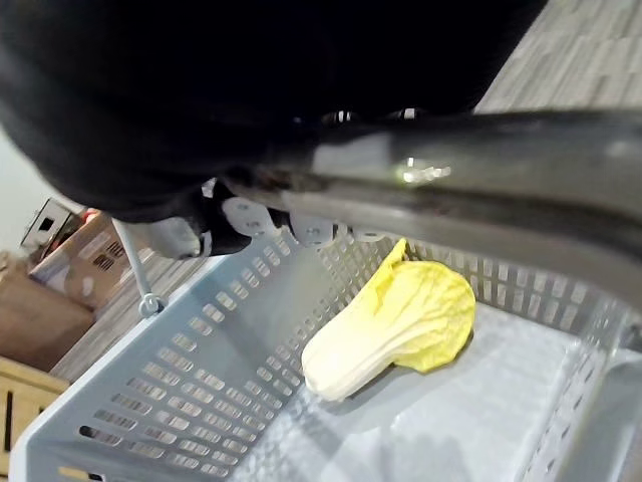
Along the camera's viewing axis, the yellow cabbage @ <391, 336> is 29.3 centimeters out.
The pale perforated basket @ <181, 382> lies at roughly 22.7 centimeters from the camera.
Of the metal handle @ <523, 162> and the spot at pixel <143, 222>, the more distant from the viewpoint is the spot at pixel <143, 222>.
